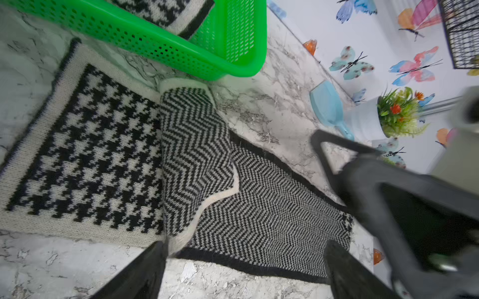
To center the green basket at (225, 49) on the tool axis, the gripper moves 32 mm left and 109 mm up.
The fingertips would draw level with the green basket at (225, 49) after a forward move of 316 mm.
